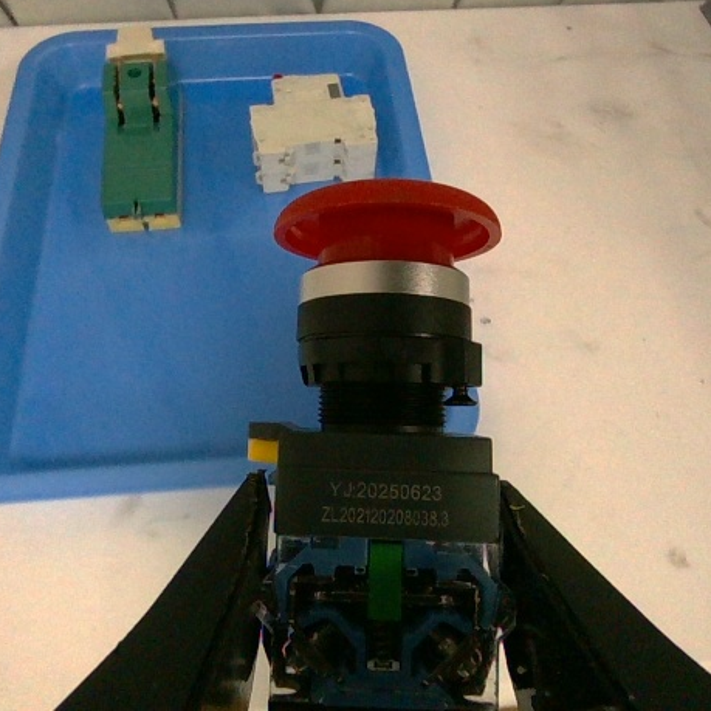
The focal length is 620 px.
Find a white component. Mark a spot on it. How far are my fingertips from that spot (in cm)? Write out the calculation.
Where the fingertips would meet: at (368, 478), depth ≈ 10.2 cm
White component: at (316, 133), depth ≈ 37.1 cm
Forward = object depth - fingertip depth = 37.1 - 10.2 = 26.9 cm
Right of the fingertips ≈ -0.7 cm
Down from the fingertips ≈ -15.0 cm
Distance = √(forward² + right² + down²) = √(26.9² + (-0.7)² + (-15.0)²) = 30.8 cm
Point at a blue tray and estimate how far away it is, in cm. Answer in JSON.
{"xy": [120, 358], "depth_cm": 34.2}
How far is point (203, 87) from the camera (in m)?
0.441
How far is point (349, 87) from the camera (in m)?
0.433
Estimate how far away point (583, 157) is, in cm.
42.4
